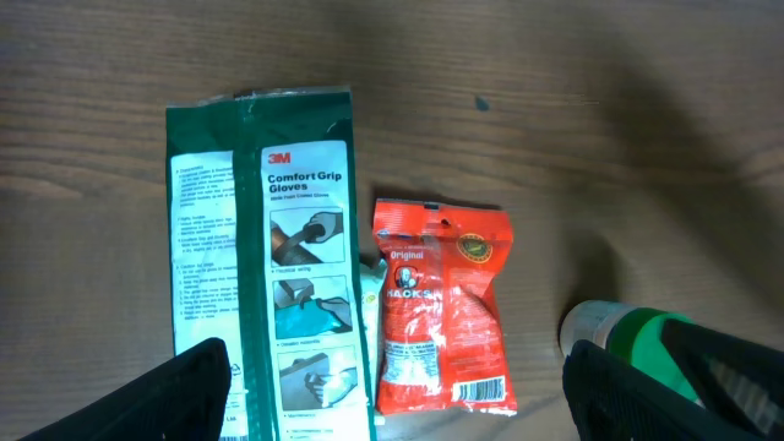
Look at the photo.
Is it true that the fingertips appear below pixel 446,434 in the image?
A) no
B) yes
A) no
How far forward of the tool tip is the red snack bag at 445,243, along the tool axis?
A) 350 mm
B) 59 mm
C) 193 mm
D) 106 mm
C) 193 mm
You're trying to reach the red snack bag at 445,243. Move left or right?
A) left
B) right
B) right
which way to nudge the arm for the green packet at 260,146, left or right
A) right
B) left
B) left
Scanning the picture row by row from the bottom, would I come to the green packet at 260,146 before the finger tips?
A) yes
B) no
B) no
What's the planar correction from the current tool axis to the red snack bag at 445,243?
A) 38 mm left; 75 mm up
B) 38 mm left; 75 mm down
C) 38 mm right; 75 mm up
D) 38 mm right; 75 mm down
D) 38 mm right; 75 mm down
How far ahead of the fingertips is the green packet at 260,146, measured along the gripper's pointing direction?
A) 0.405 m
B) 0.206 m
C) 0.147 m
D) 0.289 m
B) 0.206 m
